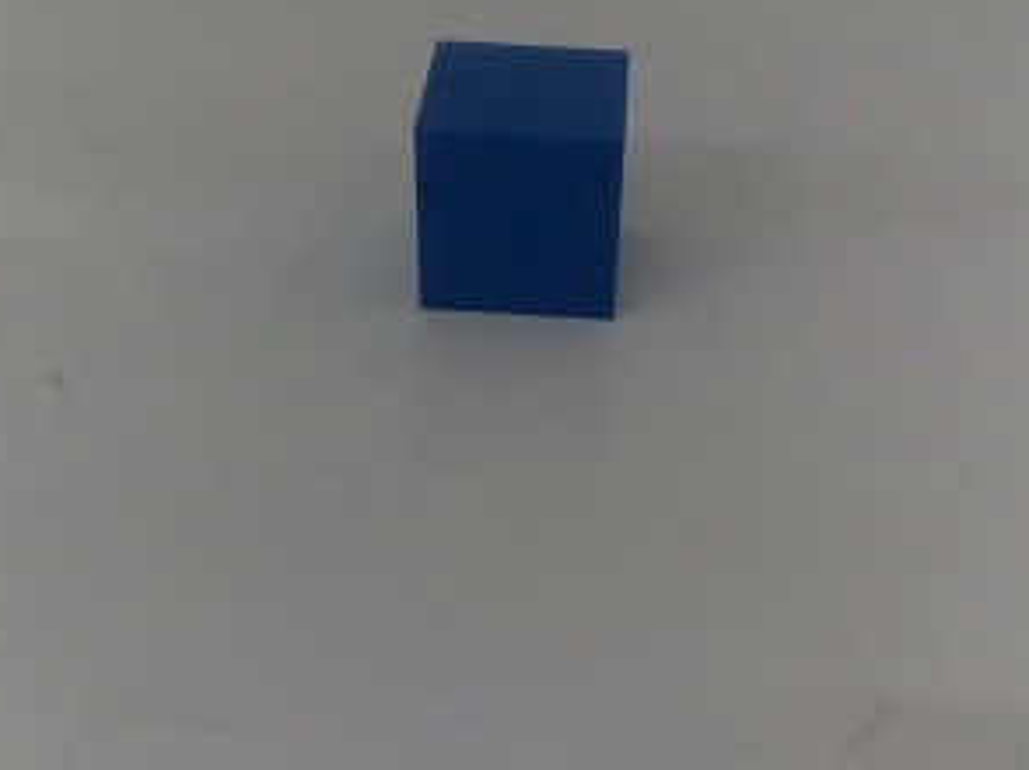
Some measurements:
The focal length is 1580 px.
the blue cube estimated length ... 70mm.
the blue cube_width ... 49mm.
